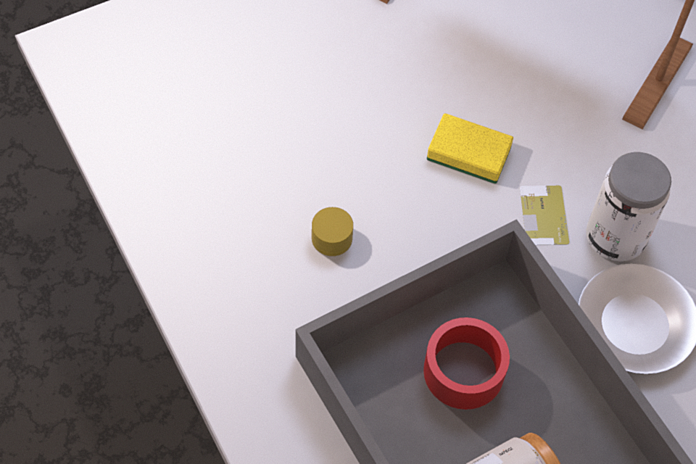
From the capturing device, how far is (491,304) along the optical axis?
159.5 cm

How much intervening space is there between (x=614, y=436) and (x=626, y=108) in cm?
46.6

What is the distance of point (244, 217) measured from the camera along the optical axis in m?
1.648

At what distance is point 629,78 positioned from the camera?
1.773 metres

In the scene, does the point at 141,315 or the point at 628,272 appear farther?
the point at 141,315

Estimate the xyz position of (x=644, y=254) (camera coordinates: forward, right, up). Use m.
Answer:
(1.640, 0.368, -0.027)

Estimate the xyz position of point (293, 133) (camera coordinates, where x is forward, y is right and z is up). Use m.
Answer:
(1.712, -0.070, 0.127)

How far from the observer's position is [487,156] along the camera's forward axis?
1.672 metres

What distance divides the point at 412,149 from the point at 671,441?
50.7 centimetres

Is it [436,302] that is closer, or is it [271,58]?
[436,302]

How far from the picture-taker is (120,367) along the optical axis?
8.227ft

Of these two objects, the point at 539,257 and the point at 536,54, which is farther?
the point at 536,54

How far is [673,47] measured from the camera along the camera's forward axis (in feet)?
5.556

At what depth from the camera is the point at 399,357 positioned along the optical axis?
155.7 cm

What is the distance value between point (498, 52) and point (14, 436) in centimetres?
121.4

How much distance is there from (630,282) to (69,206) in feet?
4.622

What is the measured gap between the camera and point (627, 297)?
1.604 meters
